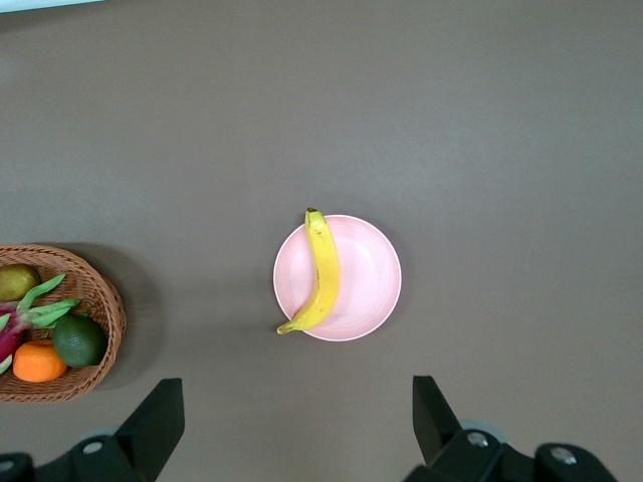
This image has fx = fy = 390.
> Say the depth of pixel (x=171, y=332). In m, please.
0.647 m
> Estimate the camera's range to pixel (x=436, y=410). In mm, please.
121 mm
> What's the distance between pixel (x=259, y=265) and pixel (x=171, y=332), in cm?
19.0 cm
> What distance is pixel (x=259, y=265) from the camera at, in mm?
631 mm
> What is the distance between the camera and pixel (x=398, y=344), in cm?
62.7 cm
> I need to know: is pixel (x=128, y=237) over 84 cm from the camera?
nope
